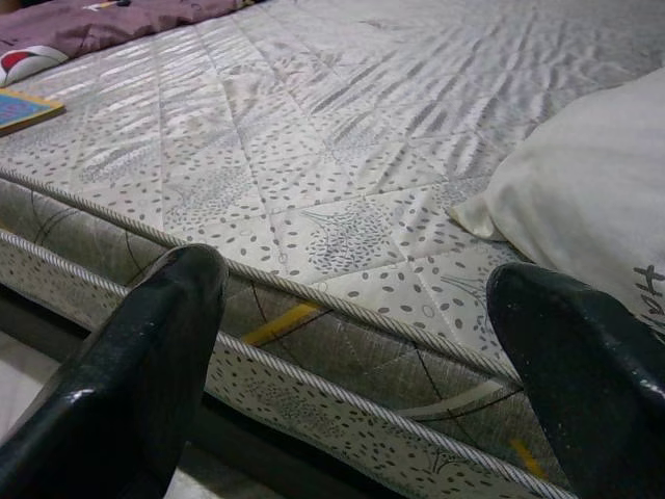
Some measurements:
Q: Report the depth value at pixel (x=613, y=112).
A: 11.8 inches
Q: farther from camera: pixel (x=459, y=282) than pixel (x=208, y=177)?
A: no
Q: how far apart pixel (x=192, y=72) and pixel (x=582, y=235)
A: 26.7 inches
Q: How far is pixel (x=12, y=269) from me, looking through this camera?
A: 21.5 inches
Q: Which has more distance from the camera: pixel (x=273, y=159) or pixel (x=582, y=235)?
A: pixel (x=273, y=159)
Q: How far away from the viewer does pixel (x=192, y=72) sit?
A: 28.7 inches
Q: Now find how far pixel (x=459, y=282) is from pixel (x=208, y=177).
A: 11.4 inches
